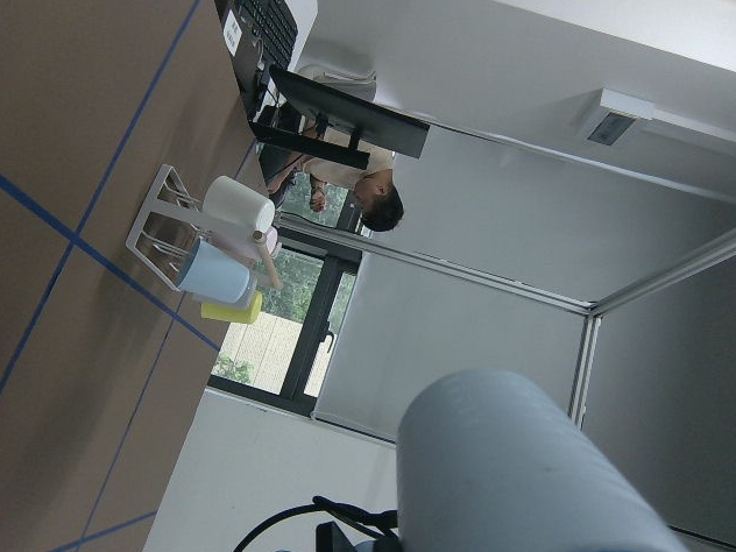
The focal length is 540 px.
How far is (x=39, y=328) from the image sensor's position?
0.60 meters

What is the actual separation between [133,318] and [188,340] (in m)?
0.29

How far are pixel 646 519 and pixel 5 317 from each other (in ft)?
1.90

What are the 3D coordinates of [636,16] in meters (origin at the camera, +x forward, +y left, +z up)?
(2.170, -1.077, 1.040)

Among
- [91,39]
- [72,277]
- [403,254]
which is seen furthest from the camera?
[403,254]

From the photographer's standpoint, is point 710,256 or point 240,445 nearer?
point 710,256

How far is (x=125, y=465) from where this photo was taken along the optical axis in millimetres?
972

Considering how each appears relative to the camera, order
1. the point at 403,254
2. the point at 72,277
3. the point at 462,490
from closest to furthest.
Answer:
1. the point at 462,490
2. the point at 72,277
3. the point at 403,254

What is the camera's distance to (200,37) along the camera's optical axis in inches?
30.40

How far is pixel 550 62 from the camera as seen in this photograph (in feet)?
7.82

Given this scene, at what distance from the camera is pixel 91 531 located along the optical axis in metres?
0.91

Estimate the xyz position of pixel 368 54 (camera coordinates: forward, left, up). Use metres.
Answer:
(2.674, -0.003, 1.093)

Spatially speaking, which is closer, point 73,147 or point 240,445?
point 73,147

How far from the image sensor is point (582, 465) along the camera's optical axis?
0.20m

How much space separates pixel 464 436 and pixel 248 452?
89.72 inches

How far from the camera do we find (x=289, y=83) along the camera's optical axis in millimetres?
1030

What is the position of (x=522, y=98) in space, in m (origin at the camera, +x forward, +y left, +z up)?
(2.657, -0.755, 0.870)

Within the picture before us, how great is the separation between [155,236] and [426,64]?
2135mm

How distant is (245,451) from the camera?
7.636 feet

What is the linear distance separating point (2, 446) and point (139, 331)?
291mm

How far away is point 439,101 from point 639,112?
0.97m

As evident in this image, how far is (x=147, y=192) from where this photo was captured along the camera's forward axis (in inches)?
29.66

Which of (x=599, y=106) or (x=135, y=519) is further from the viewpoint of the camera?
(x=599, y=106)
